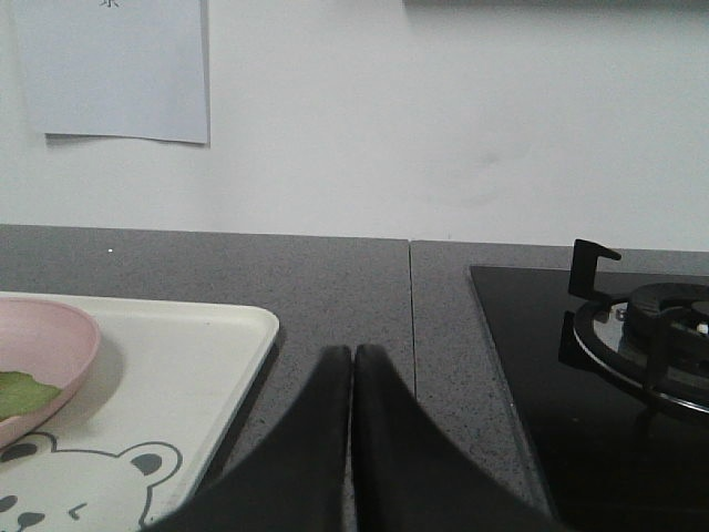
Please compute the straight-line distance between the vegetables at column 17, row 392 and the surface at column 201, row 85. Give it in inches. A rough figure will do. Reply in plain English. Measured in 3D, the distance from the vegetables at column 17, row 392 to the surface at column 201, row 85 is 17 in.
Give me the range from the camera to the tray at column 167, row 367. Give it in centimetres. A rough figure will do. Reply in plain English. The tray at column 167, row 367 lies at roughly 36 cm from the camera.
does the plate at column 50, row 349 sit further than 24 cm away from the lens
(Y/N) Y.
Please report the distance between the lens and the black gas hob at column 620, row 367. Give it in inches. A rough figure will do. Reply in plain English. The distance between the lens and the black gas hob at column 620, row 367 is 14 in.
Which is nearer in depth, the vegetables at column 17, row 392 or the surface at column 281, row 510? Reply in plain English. In the depth comparison of the vegetables at column 17, row 392 and the surface at column 281, row 510, the closer one is the surface at column 281, row 510.
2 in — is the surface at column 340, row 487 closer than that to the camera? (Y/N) N.
